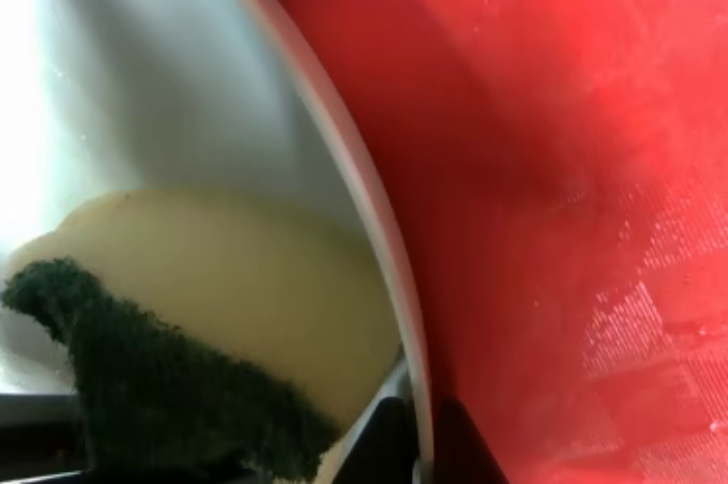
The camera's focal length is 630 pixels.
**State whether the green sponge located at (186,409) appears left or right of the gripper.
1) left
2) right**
1

